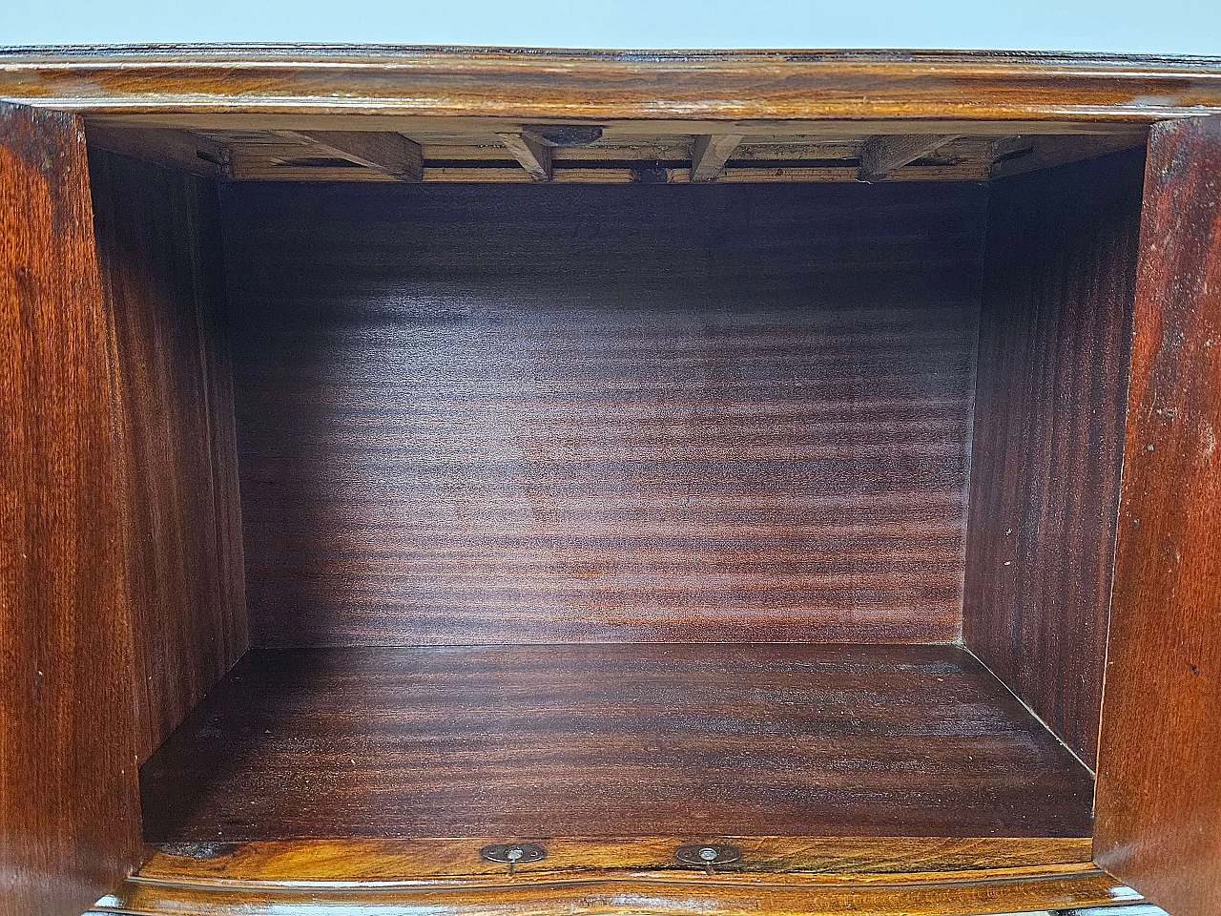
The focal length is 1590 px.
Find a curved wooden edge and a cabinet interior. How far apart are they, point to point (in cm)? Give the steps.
Curved wooden edge: pixel (593, 859), depth ≈ 102.1 cm
Cabinet interior: pixel (618, 501), depth ≈ 140.0 cm
Gap in the image plane ≈ 22.1 cm
Depth gap = 140.0 - 102.1 = 37.9 cm
Straight-line distance = √(gap in the image plane² + depth gap²) = √(22.1² + 37.9²) = 43.9 cm
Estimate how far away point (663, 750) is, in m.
1.193
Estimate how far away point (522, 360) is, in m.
1.379
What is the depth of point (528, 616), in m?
1.414
